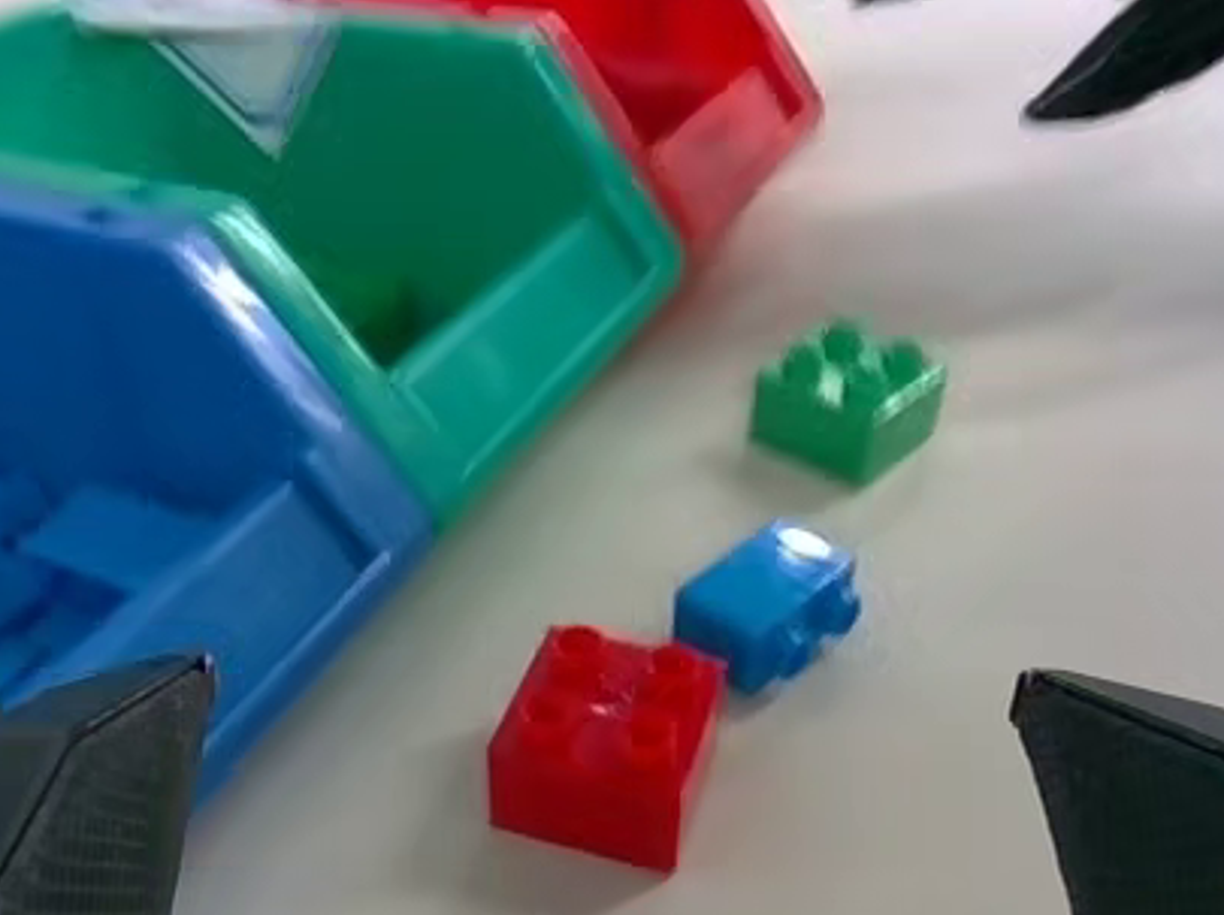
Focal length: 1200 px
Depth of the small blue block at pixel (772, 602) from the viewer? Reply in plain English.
The distance between the camera and the small blue block at pixel (772, 602) comes out to 8.6 inches.

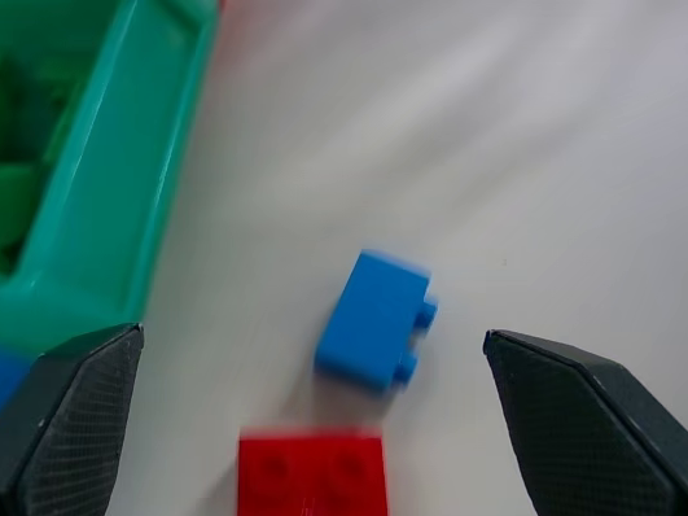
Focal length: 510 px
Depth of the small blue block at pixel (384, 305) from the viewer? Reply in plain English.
The distance between the camera and the small blue block at pixel (384, 305) comes out to 5.4 inches.

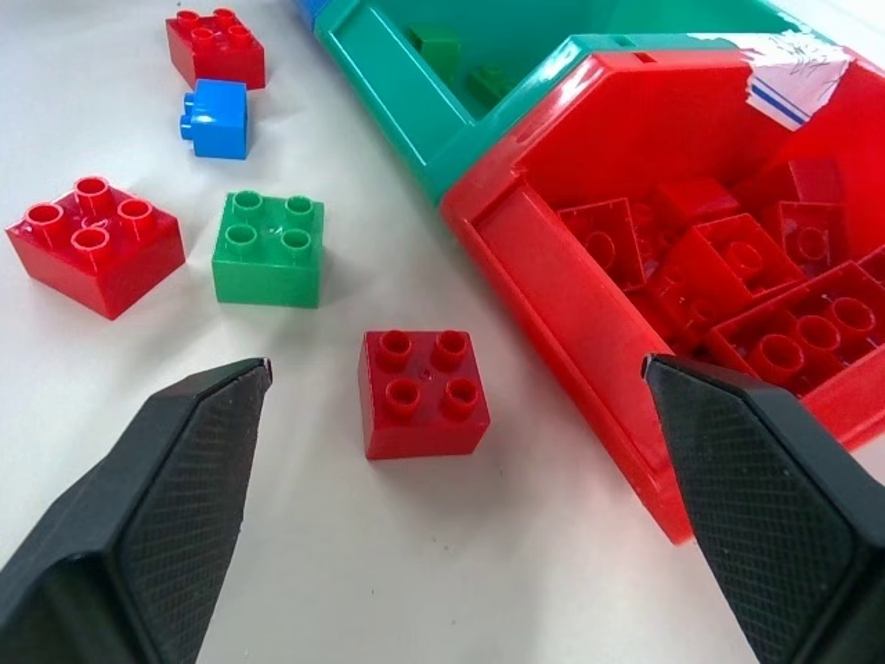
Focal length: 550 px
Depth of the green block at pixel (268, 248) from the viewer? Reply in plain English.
The distance between the camera and the green block at pixel (268, 248) comes out to 6.6 inches.

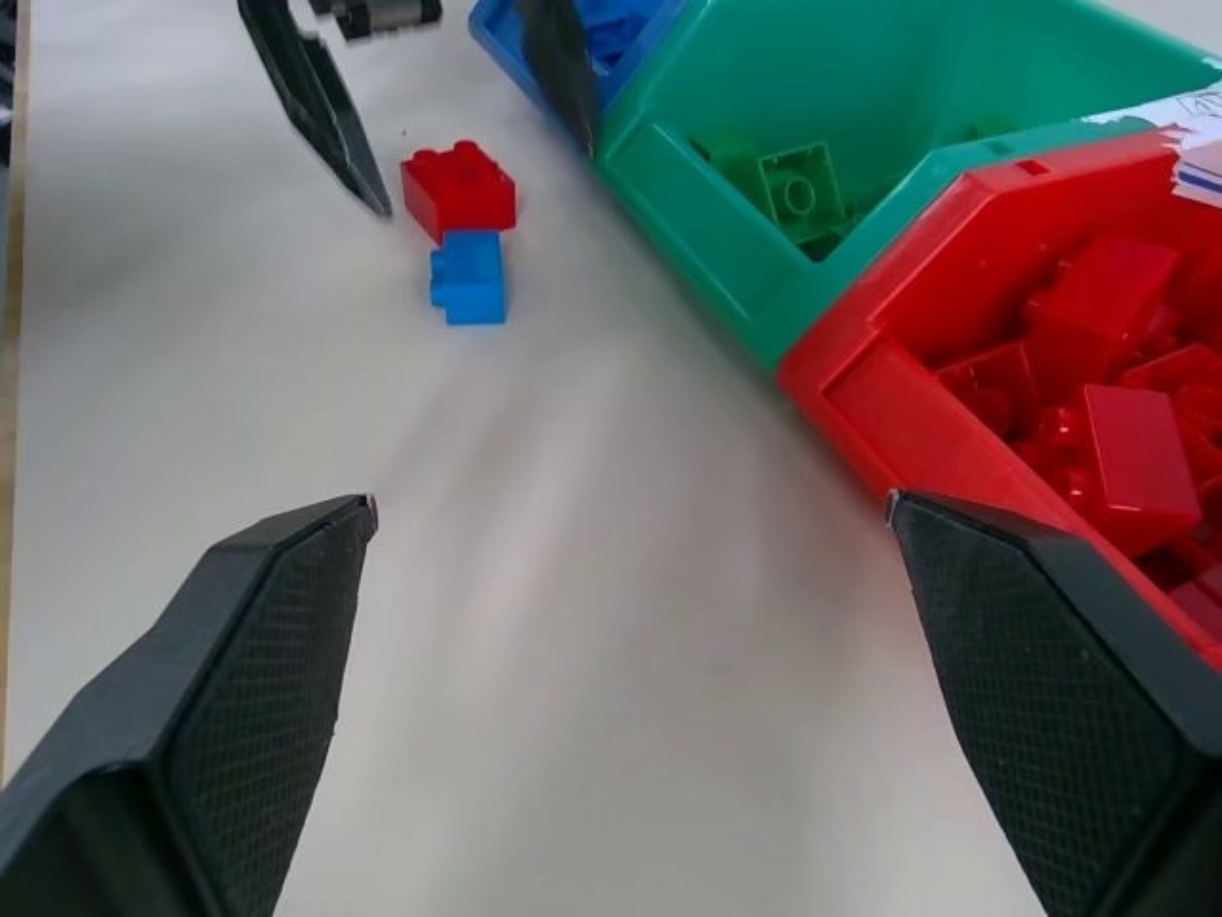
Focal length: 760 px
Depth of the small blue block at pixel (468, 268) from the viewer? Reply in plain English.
The distance between the camera and the small blue block at pixel (468, 268) comes out to 9.5 inches.

